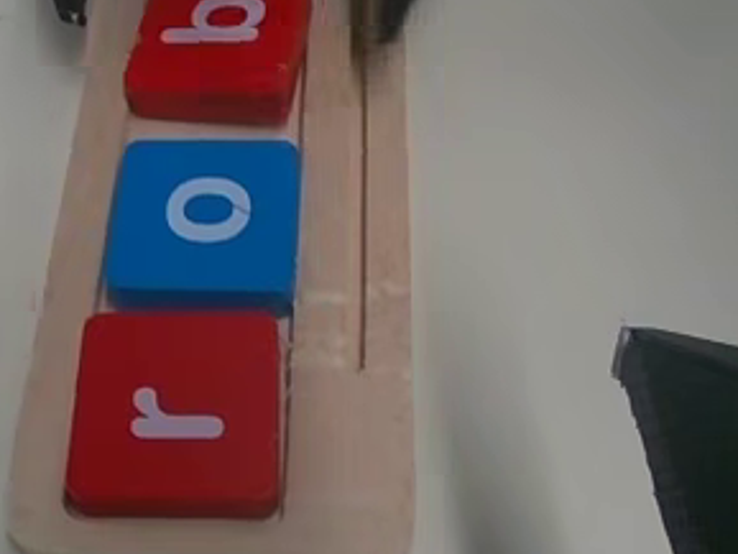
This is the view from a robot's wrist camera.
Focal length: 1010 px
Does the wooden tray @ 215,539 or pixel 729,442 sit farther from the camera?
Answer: the wooden tray @ 215,539
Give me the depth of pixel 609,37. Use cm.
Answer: 18.9 centimeters
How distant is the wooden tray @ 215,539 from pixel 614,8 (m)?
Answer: 0.122 meters
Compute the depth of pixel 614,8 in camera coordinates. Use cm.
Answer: 19.3 centimeters
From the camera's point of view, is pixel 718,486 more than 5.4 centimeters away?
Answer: yes
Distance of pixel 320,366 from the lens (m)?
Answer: 0.143 meters
